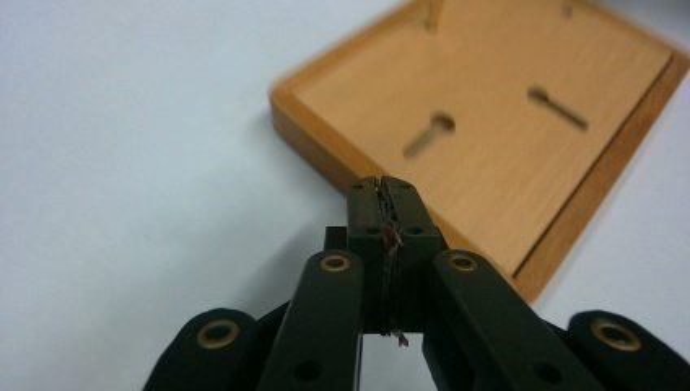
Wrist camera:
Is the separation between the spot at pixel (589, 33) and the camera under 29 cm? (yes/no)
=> yes
